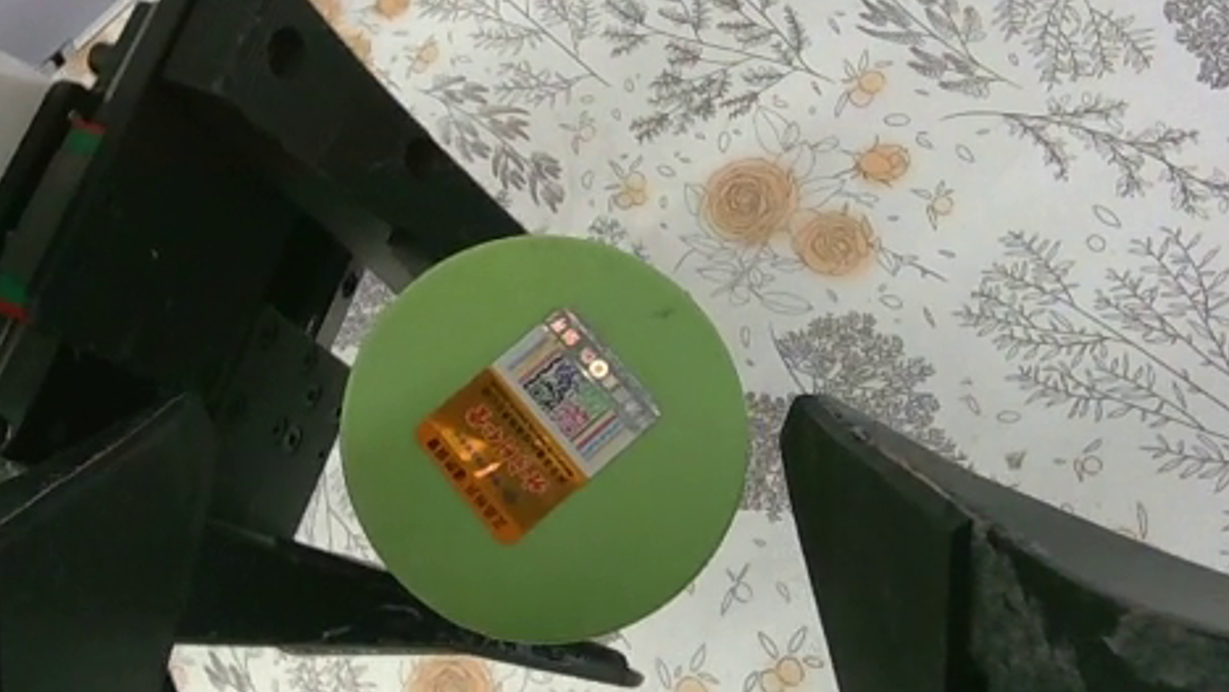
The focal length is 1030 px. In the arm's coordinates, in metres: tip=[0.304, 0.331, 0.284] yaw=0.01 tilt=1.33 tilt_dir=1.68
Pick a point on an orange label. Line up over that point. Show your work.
Orange label: at (482, 438)
Going straight down, the gripper lands at: (490, 426)
Error right in the picture ≈ 0.009 m
Error up in the picture ≈ -0.009 m
Picture right, in the arm's axes = (cos(yaw), sin(yaw)) = (cos(0.01), sin(0.01)) = (1.000, 0.010)
Picture up, in the arm's axes = (-sin(yaw), cos(yaw)) = (-0.010, 1.000)
Move = error right × picture right + error up × picture up = 0.009 × (1.000, 0.010) + (-0.009) × (-0.010, 1.000) = (0.009, -0.009) m
New position = tip + move = (0.304, 0.331) + (0.009, -0.009) = (0.313, 0.322) m
Length of the move = √(0.009² + (-0.009)²) = 0.013 m
Lined up to begin with (within 0.02 m)? 0.013 < 0.02, so yes
